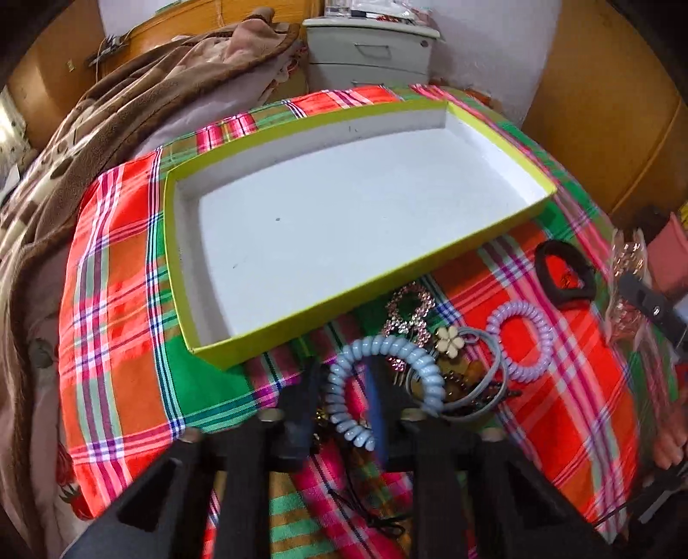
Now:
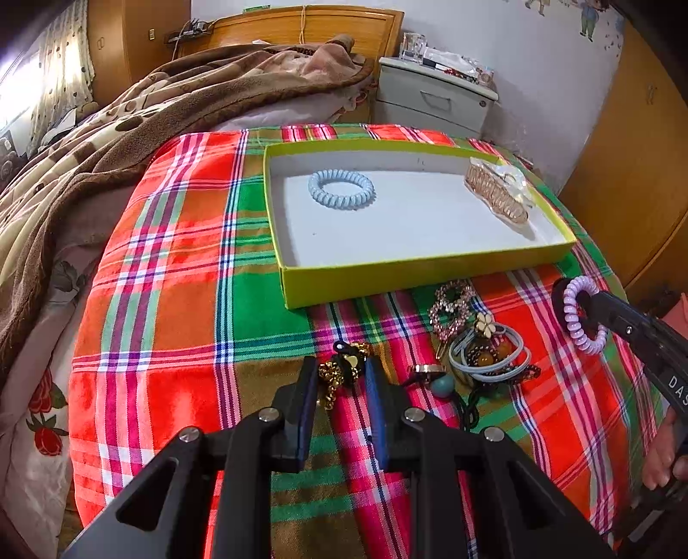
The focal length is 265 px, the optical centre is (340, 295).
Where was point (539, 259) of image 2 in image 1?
[514, 223]
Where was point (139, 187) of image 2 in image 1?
[73, 249]
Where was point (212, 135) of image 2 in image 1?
[127, 166]
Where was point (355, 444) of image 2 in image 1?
[320, 498]
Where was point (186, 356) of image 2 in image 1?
[150, 437]
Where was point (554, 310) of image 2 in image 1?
[540, 281]
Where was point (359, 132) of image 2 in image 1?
[281, 111]
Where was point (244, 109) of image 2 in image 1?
[164, 118]
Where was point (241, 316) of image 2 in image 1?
[182, 387]
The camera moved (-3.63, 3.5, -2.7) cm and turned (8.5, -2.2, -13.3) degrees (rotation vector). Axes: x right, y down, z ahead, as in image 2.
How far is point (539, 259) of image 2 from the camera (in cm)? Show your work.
Same point in image 1: (514, 223)
Lens distortion: too large to triangulate
Depth: about 18.4 cm
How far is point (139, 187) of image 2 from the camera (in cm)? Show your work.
Same point in image 1: (73, 249)
Lens distortion: too large to triangulate
Depth: about 21.1 cm
